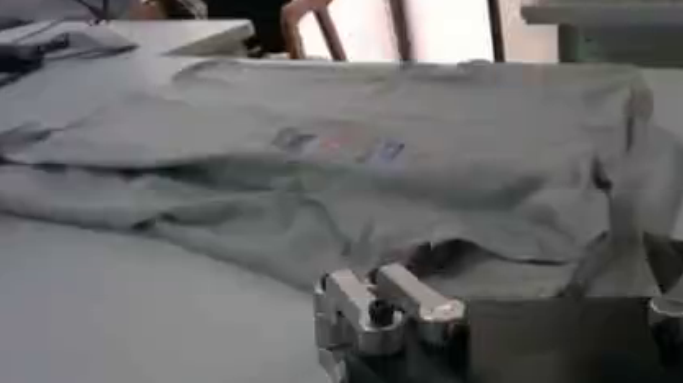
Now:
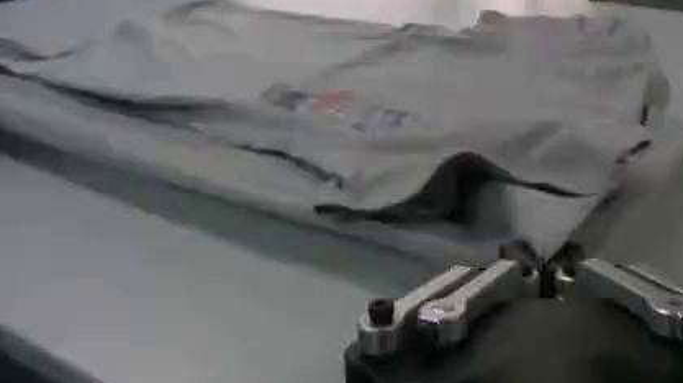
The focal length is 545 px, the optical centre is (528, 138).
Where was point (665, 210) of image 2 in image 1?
out of view
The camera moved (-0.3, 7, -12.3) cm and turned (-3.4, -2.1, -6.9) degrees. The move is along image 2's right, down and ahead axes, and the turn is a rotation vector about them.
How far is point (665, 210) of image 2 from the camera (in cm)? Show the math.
Match in image 1: out of view, so can't triangulate
Estimated depth ≈ 30.4 cm
